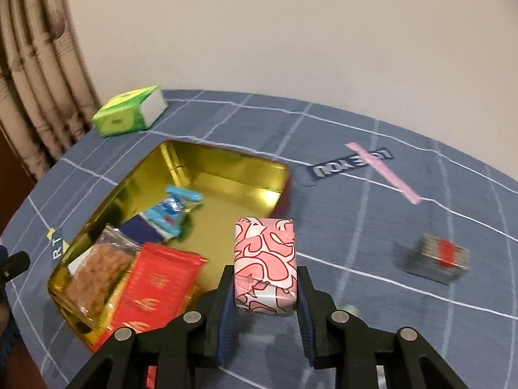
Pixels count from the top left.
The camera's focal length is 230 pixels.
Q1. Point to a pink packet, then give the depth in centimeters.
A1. (265,265), 11 cm

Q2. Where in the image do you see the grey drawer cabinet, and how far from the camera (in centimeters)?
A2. I don't see any grey drawer cabinet in this image.

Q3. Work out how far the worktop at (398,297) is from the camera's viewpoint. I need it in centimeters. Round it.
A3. Its depth is about 18 cm.

